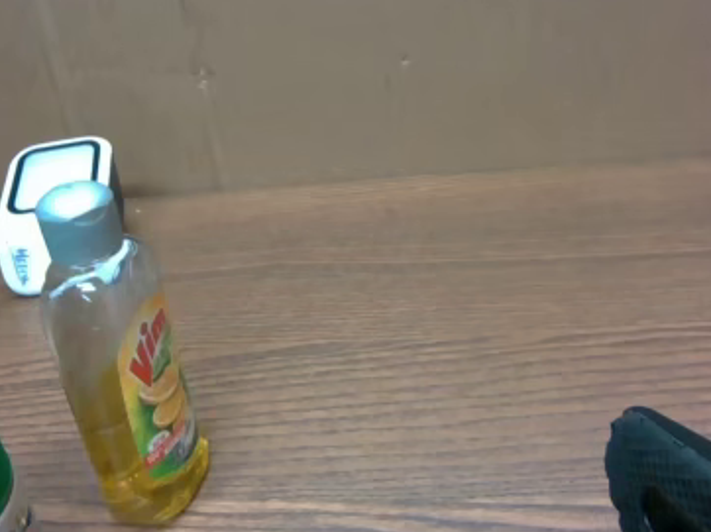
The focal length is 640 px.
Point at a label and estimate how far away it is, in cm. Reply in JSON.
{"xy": [156, 385], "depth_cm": 27.9}
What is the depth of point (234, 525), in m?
0.30
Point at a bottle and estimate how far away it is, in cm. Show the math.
Pixel: (107, 324)
Edges: (60, 369), (172, 337)
Size in the image = sqrt((172 - 60)^2 + (369 - 337)^2) = 116 px
Physical size: about 4.8 cm
Depth = focal length * physical size / size in the image = 640 * 4.8 / 116 = 26.5 cm
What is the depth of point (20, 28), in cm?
60.5
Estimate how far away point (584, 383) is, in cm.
34.7
